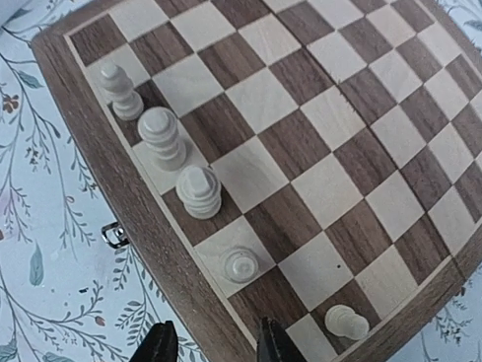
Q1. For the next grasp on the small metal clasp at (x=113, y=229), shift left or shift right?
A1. Left!

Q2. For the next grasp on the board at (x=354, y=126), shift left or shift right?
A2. Right!

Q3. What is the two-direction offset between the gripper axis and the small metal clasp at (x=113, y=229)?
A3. Go 53 millimetres to the left and 20 millimetres down.

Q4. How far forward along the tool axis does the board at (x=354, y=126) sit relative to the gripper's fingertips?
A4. It's 107 millimetres.

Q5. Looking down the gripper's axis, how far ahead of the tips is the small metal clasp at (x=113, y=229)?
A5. About 82 millimetres along the axis.

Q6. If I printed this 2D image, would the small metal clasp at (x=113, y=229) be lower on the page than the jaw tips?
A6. No.

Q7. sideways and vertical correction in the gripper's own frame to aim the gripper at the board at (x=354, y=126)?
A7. To center the board at (x=354, y=126) on the tool axis, the gripper moves 81 millimetres to the right and 30 millimetres up.

